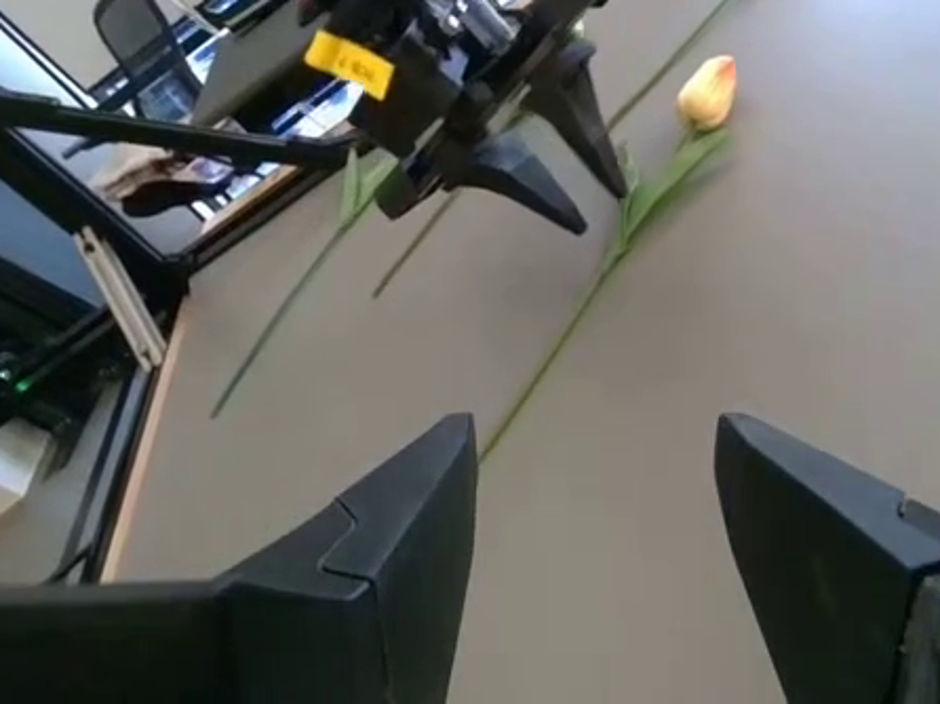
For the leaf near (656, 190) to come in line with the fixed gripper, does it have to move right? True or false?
false
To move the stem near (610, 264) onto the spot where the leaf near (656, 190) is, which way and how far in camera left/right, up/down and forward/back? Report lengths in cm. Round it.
3 cm to the right, 4 cm up, 1 cm forward
